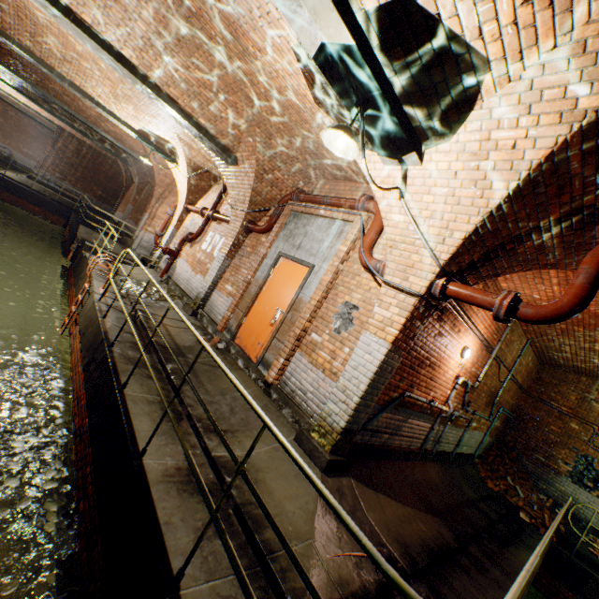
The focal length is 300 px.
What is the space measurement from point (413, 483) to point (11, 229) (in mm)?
24425

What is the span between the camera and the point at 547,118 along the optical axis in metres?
2.50

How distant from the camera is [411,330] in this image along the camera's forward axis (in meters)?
4.08

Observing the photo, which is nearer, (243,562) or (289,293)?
(243,562)

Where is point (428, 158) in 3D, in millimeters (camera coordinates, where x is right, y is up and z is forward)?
(1498, 1640, 3486)

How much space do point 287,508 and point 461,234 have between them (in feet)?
11.8

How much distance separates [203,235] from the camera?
32.6 ft

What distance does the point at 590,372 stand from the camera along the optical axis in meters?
9.45

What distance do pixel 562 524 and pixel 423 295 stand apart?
10317 mm

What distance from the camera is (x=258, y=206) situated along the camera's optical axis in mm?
7574

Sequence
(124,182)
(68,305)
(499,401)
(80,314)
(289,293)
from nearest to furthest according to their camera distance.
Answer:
1. (289,293)
2. (80,314)
3. (68,305)
4. (499,401)
5. (124,182)

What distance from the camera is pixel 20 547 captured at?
4.17 meters

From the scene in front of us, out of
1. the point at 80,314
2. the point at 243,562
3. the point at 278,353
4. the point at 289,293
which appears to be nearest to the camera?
the point at 243,562

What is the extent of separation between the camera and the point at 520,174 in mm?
2844

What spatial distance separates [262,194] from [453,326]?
5.16 meters

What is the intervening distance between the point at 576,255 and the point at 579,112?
224 cm

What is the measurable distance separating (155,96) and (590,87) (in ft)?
22.0

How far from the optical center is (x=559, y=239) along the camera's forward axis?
361 centimetres

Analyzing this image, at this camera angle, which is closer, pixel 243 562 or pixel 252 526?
pixel 243 562

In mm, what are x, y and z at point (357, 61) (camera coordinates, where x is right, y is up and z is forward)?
(526, 2141, 2691)

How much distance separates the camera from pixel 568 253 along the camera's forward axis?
384 centimetres

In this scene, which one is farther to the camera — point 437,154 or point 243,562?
point 437,154

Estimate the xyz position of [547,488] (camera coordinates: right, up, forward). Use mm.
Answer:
(7986, -6061, 9625)
